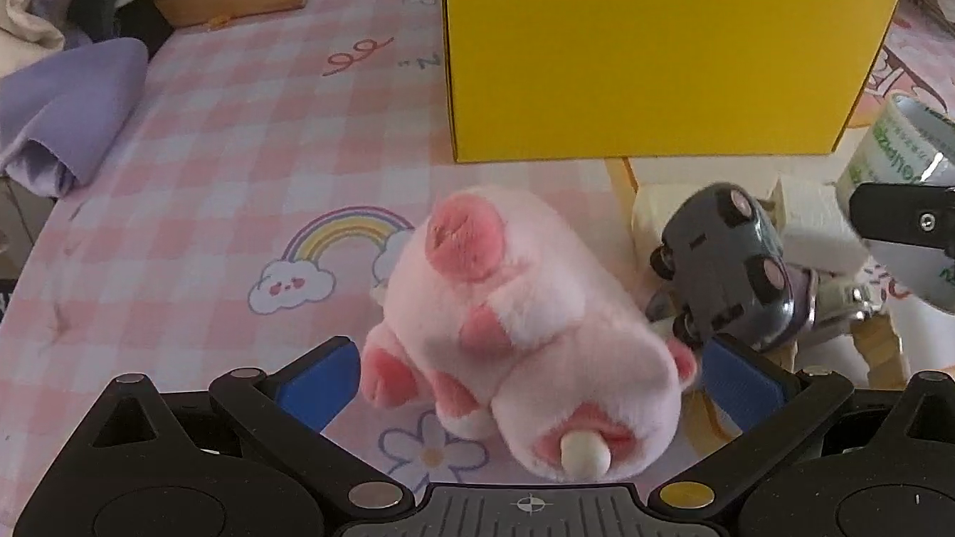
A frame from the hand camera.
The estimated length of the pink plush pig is 9.8 cm.
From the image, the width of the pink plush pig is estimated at 6.6 cm.
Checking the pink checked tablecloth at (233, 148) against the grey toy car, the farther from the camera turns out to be the pink checked tablecloth.
